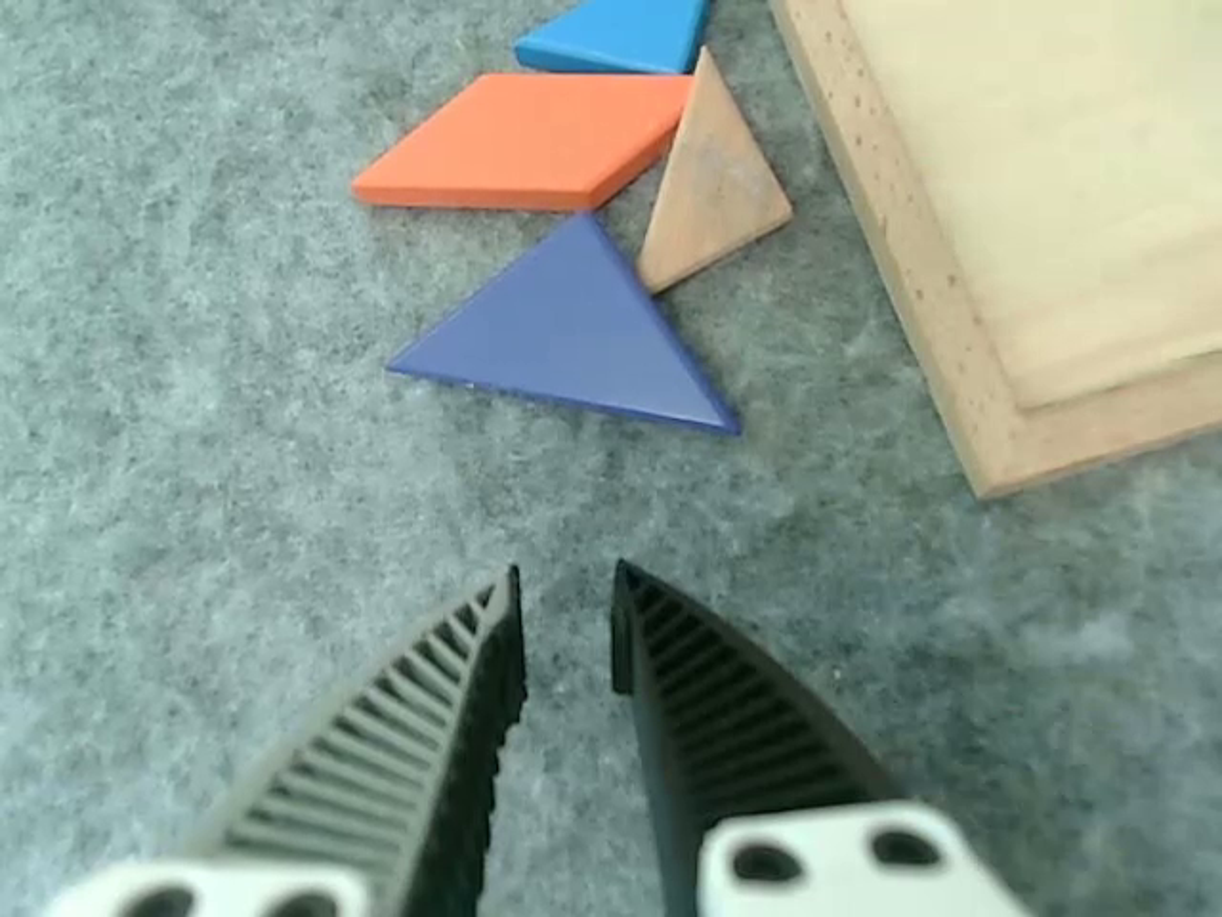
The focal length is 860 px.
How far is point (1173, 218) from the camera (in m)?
0.15
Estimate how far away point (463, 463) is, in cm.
16.3
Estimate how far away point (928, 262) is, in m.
0.15
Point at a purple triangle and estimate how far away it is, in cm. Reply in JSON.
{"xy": [564, 337], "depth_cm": 15.5}
